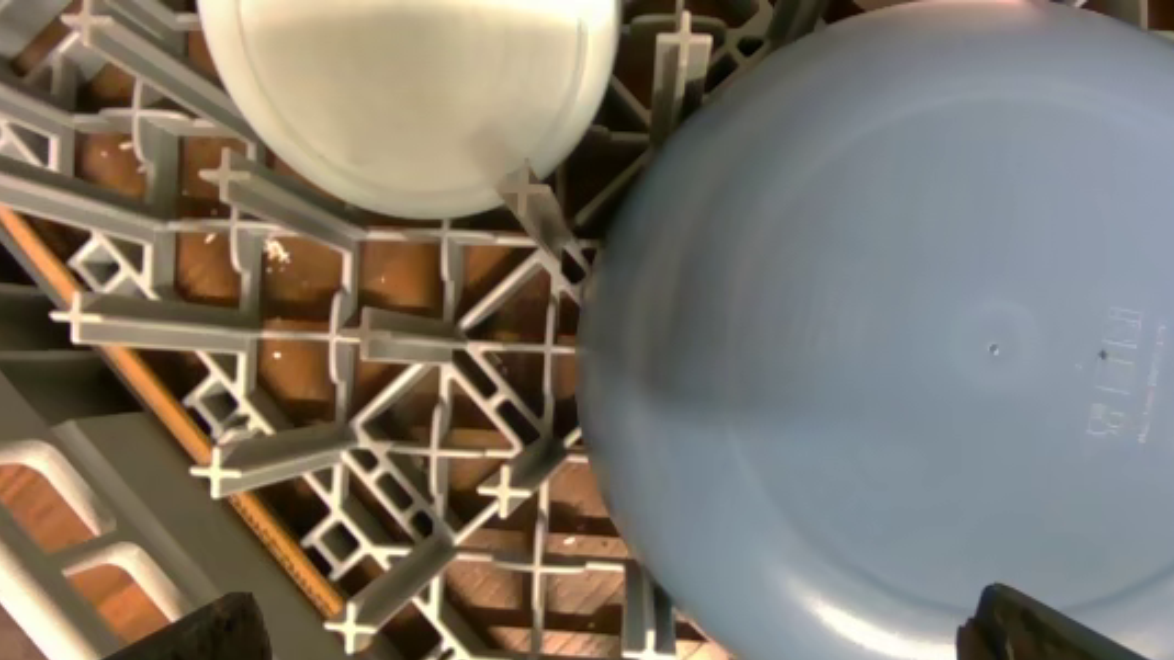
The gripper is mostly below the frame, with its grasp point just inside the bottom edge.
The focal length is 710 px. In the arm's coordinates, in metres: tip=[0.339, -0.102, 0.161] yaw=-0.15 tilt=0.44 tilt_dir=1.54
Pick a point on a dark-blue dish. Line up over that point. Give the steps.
Dark-blue dish: at (962, 376)
Where the gripper would land: (623, 531)
Error right in the picture ~ 0.075 m
Error up in the picture ~ 0.040 m
Picture right, in the arm's axes = (cos(yaw), sin(yaw)) = (cos(-0.15), sin(-0.15)) = (0.989, -0.149)
Picture up, in the arm's axes = (-sin(yaw), cos(yaw)) = (0.149, 0.989)
Move = error right * picture right + error up * picture up = 0.075 * (0.989, -0.149) + 0.040 * (0.149, 0.989) = (0.080, 0.028) m
Goal = tip + move = (0.339, -0.102) + (0.080, 0.028) = (0.419, -0.074) m
Length of the move = sqrt(0.080**2 + 0.028**2) = 0.085 m
Lined up before moving (within 0.02 m)? 0.085 >= 0.02, so no
